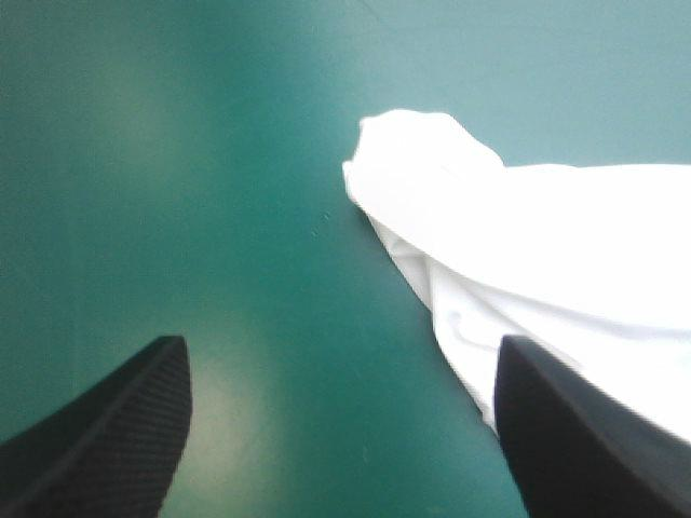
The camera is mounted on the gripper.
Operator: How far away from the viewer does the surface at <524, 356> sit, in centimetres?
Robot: Approx. 10 cm
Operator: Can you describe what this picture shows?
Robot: A piece of white fabric lies on a dark green surface, with two dark gripper fingers reaching in from the bottom edge.
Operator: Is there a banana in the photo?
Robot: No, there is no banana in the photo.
